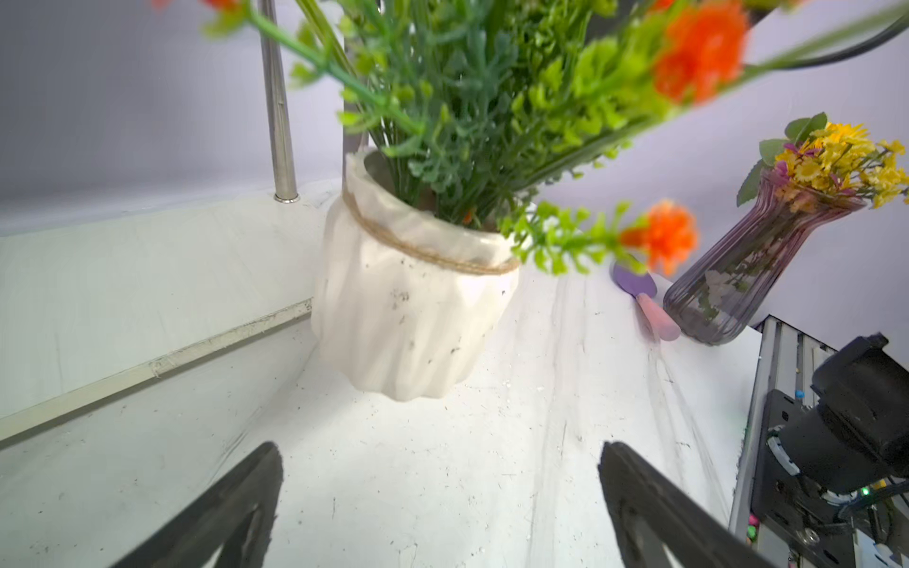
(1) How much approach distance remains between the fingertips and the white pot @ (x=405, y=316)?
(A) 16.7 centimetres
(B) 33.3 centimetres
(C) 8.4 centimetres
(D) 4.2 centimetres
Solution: (D)
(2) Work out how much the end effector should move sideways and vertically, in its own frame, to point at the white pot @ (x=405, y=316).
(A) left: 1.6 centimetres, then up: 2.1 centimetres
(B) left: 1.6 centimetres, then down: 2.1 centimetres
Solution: (A)
